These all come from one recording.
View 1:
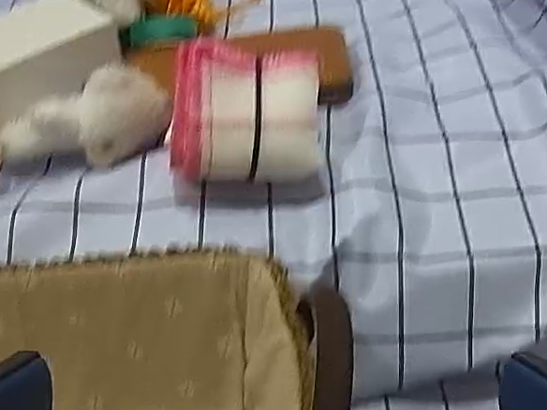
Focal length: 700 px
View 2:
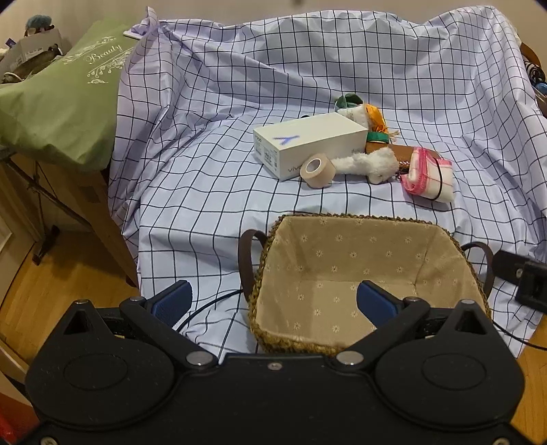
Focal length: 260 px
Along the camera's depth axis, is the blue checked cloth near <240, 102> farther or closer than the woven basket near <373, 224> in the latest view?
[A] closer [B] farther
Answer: [B]
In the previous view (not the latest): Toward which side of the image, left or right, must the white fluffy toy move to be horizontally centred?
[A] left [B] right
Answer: [B]
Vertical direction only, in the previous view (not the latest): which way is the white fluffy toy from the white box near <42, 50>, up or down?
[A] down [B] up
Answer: [A]
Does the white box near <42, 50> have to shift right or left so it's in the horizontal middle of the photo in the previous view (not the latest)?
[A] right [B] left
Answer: [A]
